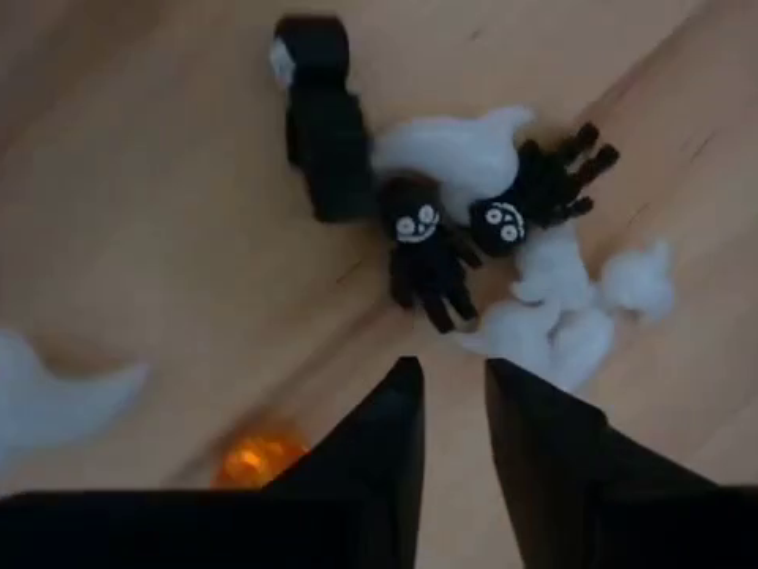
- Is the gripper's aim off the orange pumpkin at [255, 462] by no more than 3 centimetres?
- no
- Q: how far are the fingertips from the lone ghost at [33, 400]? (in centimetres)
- 8.4 centimetres
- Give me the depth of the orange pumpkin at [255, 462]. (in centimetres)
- 11.8 centimetres
